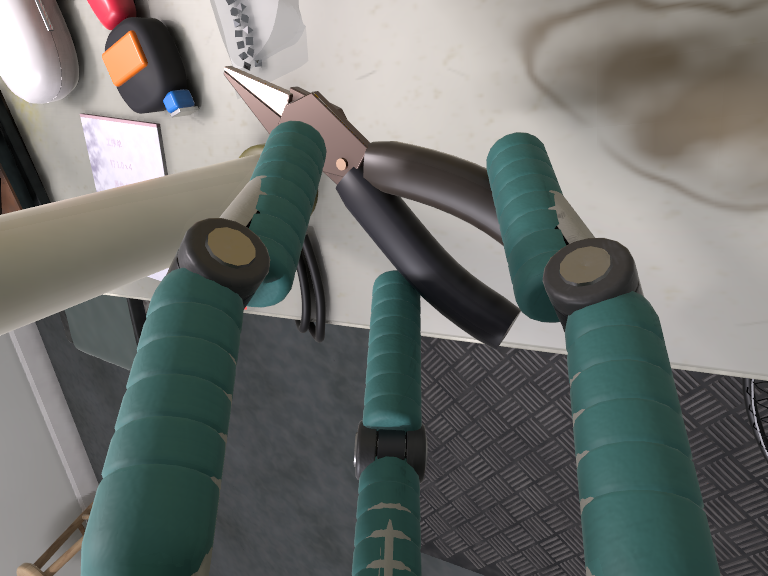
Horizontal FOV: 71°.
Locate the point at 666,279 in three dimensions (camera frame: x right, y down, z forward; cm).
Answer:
(10.1, -0.3, 19.3)

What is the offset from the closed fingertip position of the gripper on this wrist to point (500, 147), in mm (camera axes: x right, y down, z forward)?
(22, -18, -9)

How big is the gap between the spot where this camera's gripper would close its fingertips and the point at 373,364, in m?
0.034

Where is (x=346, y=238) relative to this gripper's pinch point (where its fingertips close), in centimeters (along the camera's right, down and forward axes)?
(-2.3, -1.0, 13.1)

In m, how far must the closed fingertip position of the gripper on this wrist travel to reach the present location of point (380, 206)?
0.019

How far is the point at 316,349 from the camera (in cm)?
140.6

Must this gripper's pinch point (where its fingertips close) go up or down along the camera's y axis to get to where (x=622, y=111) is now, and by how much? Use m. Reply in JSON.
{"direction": "up", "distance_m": 0.045}

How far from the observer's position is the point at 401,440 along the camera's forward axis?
0.404ft

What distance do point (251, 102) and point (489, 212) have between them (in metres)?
0.080

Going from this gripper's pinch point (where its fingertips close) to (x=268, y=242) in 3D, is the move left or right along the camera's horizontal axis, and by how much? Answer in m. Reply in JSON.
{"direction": "left", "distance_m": 0.024}

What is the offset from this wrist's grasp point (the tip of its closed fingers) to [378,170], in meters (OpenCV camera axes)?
(-0.006, -0.017, 0.012)

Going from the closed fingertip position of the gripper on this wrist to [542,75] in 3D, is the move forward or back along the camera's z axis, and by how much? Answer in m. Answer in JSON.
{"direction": "forward", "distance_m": 0.059}

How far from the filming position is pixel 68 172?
1.186 feet

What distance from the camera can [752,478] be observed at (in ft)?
3.106

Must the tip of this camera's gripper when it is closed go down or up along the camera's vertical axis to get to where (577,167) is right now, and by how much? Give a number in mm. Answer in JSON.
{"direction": "up", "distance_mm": 30}

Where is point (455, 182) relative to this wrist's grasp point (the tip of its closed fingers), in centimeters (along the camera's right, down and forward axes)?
(1.3, -1.2, 0.2)

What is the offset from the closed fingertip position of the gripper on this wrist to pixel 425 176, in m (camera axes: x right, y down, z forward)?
(0.006, -0.014, 0.005)

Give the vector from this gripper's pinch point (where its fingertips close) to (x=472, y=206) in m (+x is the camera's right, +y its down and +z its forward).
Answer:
(0.017, -0.006, 0.002)

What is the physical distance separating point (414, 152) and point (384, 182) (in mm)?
11
